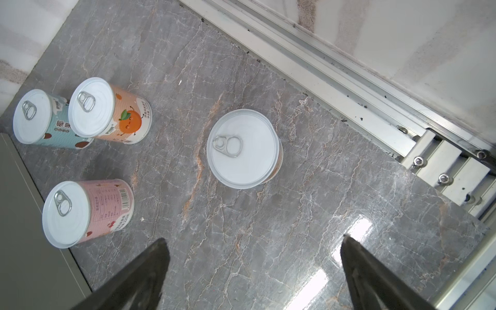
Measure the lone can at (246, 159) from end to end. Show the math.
Physical size ~ 7.7 cm
Opposite edges: (229, 112), (256, 186)
Apparent size = sqrt((256 - 229)**2 + (186 - 112)**2) = 79 px
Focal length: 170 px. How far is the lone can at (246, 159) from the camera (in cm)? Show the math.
Distance = focal length * physical size / apparent size = 170 * 7.7 / 79 = 16.6 cm
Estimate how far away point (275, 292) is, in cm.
21.0
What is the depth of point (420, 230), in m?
0.19
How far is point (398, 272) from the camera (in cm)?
18.6
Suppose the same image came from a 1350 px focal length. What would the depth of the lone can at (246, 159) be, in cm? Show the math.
Distance = focal length * physical size / apparent size = 1350 * 7.7 / 79 = 131.6 cm
